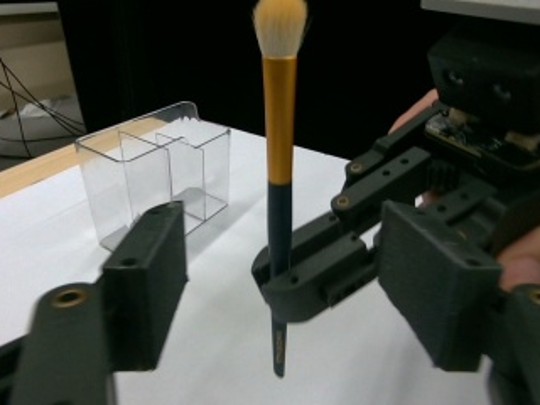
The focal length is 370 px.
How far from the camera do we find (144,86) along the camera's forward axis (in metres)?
1.269

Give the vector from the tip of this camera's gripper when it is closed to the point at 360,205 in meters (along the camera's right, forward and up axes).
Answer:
(0.032, 0.035, 0.006)

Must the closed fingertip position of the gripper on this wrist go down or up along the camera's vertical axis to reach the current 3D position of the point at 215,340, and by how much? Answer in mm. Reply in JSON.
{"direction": "down", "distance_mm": 89}

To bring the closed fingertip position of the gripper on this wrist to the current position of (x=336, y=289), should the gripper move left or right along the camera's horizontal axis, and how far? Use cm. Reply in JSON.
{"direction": "right", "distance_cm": 1.9}

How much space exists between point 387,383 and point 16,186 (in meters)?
0.444

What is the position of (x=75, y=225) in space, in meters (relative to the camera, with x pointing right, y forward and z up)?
(-0.189, 0.345, -0.022)

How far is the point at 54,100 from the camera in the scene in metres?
1.502

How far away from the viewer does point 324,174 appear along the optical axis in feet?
1.521

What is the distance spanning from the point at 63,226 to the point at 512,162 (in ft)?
1.160

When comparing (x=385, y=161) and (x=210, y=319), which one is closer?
(x=385, y=161)

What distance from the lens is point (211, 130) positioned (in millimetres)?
346

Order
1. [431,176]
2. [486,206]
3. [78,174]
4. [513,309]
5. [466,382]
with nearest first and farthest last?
[513,309] → [486,206] → [431,176] → [466,382] → [78,174]

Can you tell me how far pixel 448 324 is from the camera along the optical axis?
7.2cm

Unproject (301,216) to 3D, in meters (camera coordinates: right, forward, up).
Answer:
(0.032, 0.384, -0.015)

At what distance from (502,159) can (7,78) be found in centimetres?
159.2

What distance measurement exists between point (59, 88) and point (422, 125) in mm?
1699

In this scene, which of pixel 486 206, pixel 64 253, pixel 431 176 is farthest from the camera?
pixel 64 253

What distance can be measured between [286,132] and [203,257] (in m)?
0.242

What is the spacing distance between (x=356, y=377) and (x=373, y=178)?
151 mm

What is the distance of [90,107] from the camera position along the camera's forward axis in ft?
4.264

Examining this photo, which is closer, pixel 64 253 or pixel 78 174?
pixel 64 253

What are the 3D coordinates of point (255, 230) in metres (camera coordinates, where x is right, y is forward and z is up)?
(-0.015, 0.361, -0.027)

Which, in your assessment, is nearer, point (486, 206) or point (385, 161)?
point (486, 206)

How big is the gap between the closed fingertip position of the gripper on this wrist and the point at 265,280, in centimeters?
3.3

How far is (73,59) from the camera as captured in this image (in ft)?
3.877

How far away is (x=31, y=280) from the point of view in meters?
0.283

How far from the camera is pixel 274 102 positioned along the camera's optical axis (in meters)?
0.093
